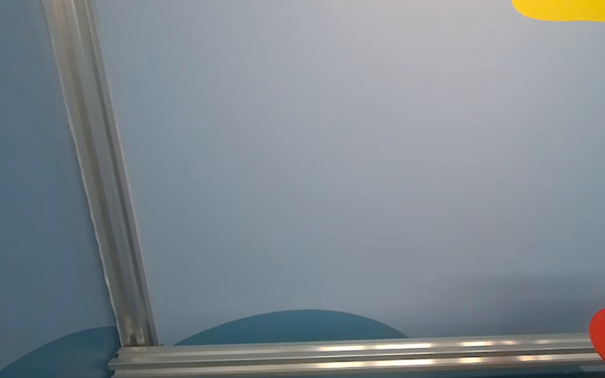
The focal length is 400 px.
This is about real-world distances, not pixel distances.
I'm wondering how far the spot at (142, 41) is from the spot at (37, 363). about 335 millimeters
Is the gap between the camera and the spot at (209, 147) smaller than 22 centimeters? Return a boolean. false
